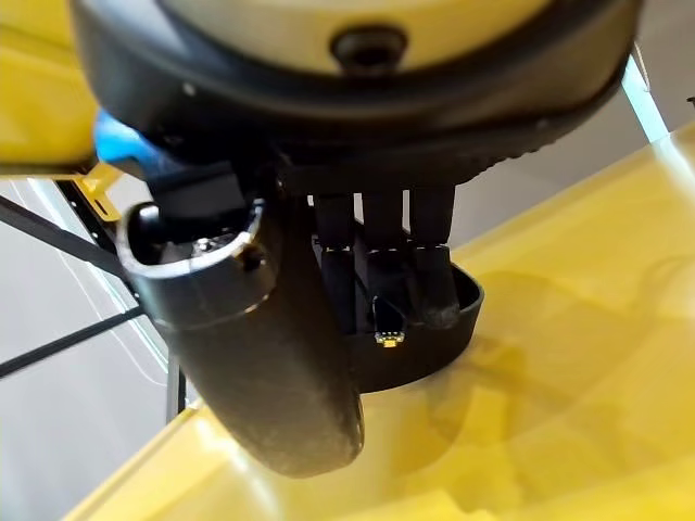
Of the pair the surface at (67, 188) and the surface at (569, 368), the one farther out is the surface at (67, 188).
Of the pair the surface at (387, 198) and the surface at (244, 277), the one farther out is the surface at (387, 198).
Of the pair the surface at (418, 481) and the surface at (551, 500), the one farther out is the surface at (418, 481).
The distance separating the surface at (551, 500) and the surface at (258, 454) is roughly 8 centimetres.
